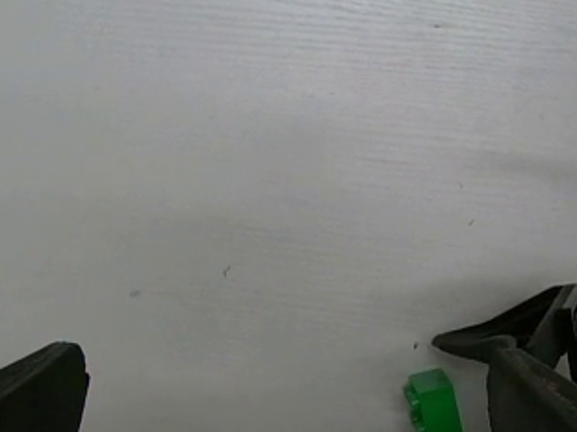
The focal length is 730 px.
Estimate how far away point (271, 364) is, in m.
0.417
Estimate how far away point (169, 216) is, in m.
0.400
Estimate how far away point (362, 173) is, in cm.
40.0
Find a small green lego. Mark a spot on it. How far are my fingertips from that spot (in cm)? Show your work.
Where the fingertips would meet: pixel (282, 363), depth ~ 14.9 cm
Small green lego: pixel (436, 421), depth ~ 39.4 cm
Ahead = object depth - fingertip depth = 39.4 - 14.9 = 24.5 cm
Right of the fingertips ~ 7.5 cm
Down from the fingertips ~ 5.9 cm
Total distance = sqrt(ahead**2 + right**2 + down**2) = sqrt(24.5**2 + 7.5**2 + 5.9**2) = 26.3 cm
